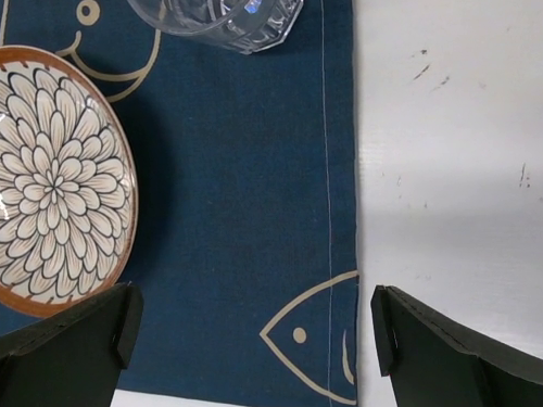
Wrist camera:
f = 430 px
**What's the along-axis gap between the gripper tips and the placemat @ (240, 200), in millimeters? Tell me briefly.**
Roughly 137 mm ahead of the tips.

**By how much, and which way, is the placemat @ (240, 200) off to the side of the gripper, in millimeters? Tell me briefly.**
Approximately 17 mm to the left.

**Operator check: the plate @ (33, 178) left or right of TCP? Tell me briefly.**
Confirmed: left.

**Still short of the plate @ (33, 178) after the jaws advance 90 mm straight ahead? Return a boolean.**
true

